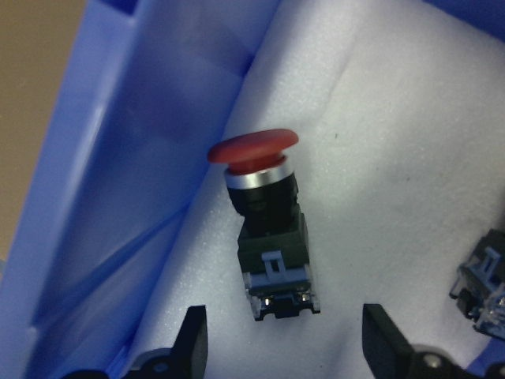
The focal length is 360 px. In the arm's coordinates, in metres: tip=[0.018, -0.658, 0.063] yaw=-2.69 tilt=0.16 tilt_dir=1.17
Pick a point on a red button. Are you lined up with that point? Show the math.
Red button: pixel (249, 153)
Where the gripper would land: (282, 321)
Error right in the image ≈ -0.014 m
Error up in the image ≈ 0.075 m
Image right, in the arm's axes = (cos(yaw), sin(yaw)) = (cos(-2.69), sin(-2.69)) = (-0.900, -0.436)
Image up, in the arm's axes = (-sin(yaw), cos(yaw)) = (0.436, -0.900)
Move = error right · image right + error up · image up = -0.014 · (-0.900, -0.436) + 0.075 · (0.436, -0.900) = (0.045, -0.061) m
Goal = tip + move = (0.018, -0.658) + (0.045, -0.061) = (0.063, -0.719) m
Distance to move = √(0.045² + (-0.061)²) = 0.076 m
Lined up (within 0.02 m)? 0.076 ≥ 0.02, so no
